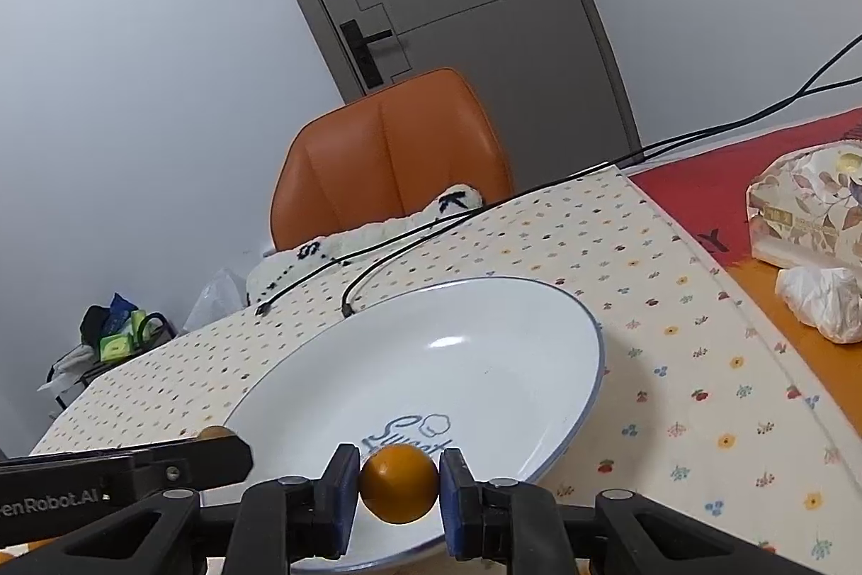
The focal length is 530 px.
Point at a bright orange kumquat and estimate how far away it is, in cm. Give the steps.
Position in the image: (399, 483)
Edge pixels: (398, 444), (398, 525)
Size in the image = 525 − 444 = 81 px
True size ≈ 2.0 cm
Depth = focal length × true size / size in the image = 530 × 2.0 / 81 = 13.1 cm
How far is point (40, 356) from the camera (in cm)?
208.2
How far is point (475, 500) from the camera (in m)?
0.099
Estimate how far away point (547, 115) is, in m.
1.585
